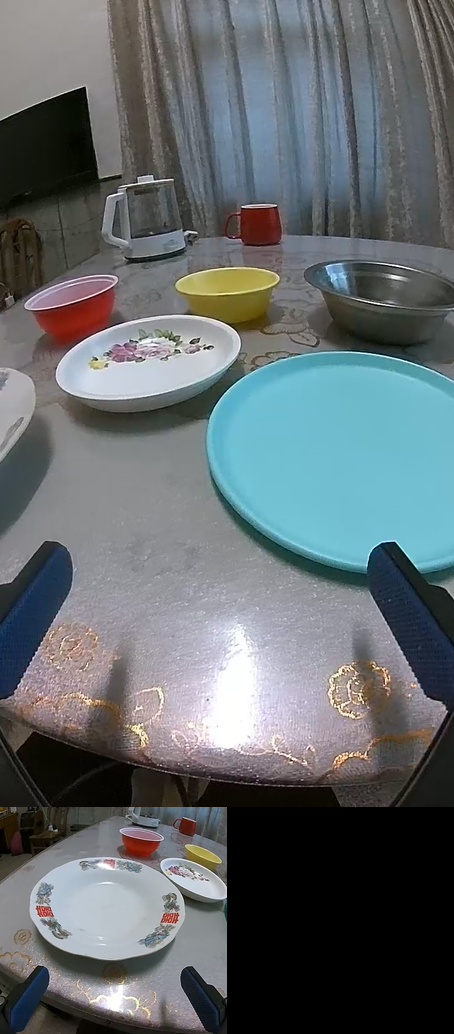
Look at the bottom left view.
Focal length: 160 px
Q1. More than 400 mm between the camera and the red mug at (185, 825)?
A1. yep

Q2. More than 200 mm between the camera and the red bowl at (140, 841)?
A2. yep

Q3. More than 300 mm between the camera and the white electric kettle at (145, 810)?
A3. yep

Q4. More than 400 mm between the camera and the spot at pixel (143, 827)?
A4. yep

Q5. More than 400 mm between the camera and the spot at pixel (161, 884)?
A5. nope

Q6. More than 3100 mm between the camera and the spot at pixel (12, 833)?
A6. nope

